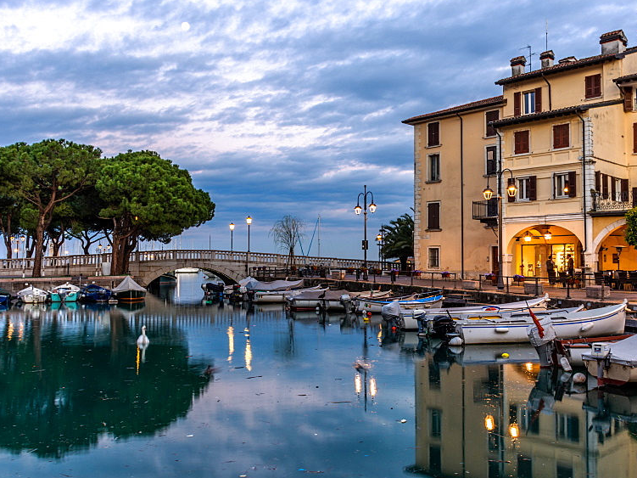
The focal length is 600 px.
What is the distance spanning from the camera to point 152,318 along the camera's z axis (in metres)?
37.4

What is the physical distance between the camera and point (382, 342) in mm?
25752

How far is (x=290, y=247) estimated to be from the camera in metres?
75.0

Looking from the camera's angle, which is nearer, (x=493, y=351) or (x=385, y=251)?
(x=493, y=351)

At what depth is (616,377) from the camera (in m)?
15.7

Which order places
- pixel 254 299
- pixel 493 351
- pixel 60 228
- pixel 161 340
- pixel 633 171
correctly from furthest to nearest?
pixel 60 228, pixel 254 299, pixel 633 171, pixel 161 340, pixel 493 351

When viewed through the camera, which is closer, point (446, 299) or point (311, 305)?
point (446, 299)

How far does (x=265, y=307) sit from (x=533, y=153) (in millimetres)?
22182

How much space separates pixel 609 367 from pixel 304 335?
15244 millimetres

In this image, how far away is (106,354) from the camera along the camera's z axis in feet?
76.0

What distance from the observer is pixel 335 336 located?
28015 mm

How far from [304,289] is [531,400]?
32029 mm

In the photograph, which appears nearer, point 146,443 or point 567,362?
point 146,443

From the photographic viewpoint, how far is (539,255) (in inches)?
1455

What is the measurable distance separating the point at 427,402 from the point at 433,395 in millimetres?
756

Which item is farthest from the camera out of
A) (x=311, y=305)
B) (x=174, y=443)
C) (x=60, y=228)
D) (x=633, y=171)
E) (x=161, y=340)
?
(x=60, y=228)

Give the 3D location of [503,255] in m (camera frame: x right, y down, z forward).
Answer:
(10.64, 0.93, 34.35)

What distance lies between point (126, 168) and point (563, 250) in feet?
121

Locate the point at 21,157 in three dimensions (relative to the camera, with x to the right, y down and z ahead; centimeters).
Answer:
(-2317, -636, 4808)

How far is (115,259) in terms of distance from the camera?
57666 mm

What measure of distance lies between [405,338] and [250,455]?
1708 cm

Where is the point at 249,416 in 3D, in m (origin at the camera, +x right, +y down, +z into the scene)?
(-1.54, 3.98, 13.62)

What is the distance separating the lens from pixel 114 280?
53.9m
